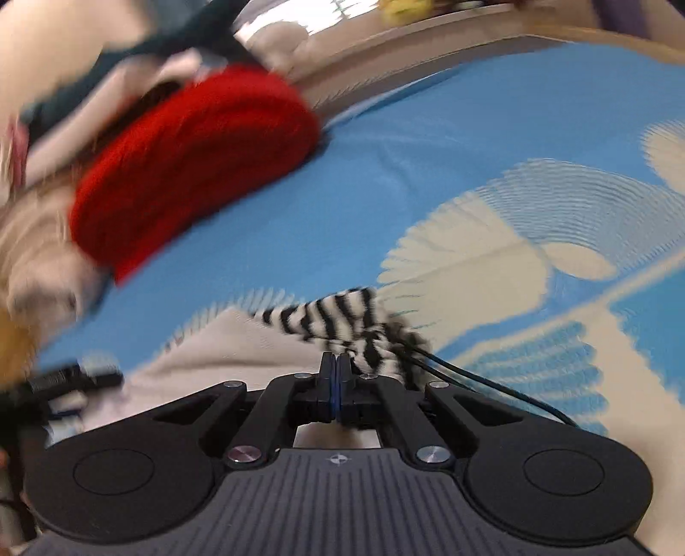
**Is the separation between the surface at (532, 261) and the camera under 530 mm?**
Yep

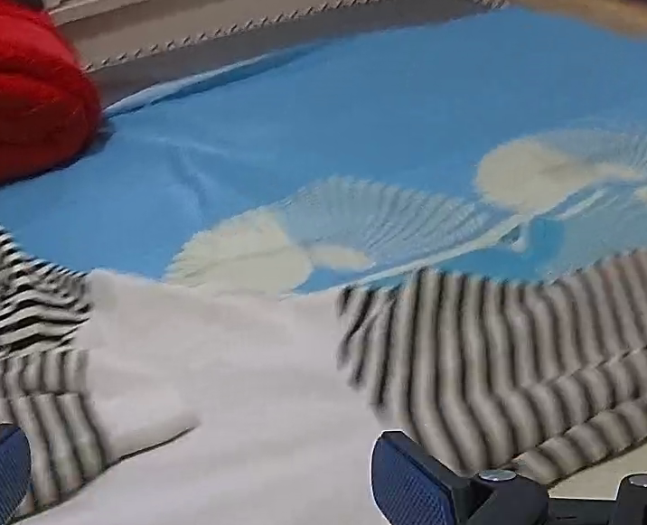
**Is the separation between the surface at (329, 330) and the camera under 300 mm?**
Nope

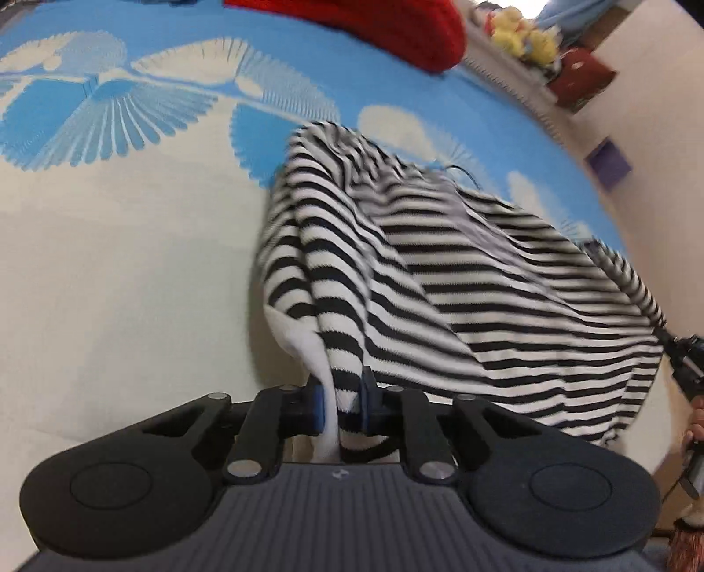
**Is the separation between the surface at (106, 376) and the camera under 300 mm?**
Yep

